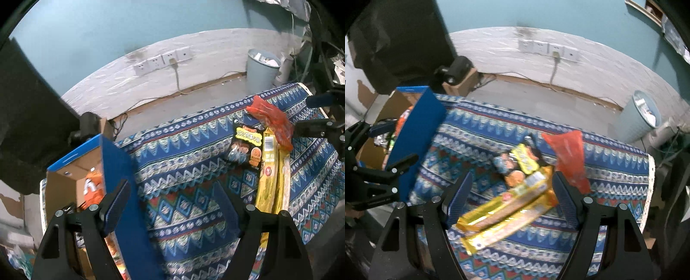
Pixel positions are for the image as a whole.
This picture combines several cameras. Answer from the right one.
I want the depth gap: how far behind the red pack at (569,157) is the blue-sided cardboard box at (416,129) in meters? Leave out the unit.
Answer: 0.034
Please estimate how far the dark snack bag at (515,166) lies from the blue-sided cardboard box at (416,129). Answer in meters. Leave out the unit.
Answer: 0.240
Check whether the distance from the camera to the dark snack bag at (515,166) exceeds 0.42m. Answer yes or no.
Answer: No
The point at (435,46) closer than 1m to the lens? Answer yes or no.
Answer: Yes
Which has the larger depth value, the point at (439,157) or the small box at (466,82)?
Answer: small box at (466,82)
distance from camera to the point at (418,102) in meters? Leave out the unit.
Answer: 0.237
The red pack at (569,157) is how far from the small box at (466,82) in meters? Leave out the unit.
Answer: 0.815
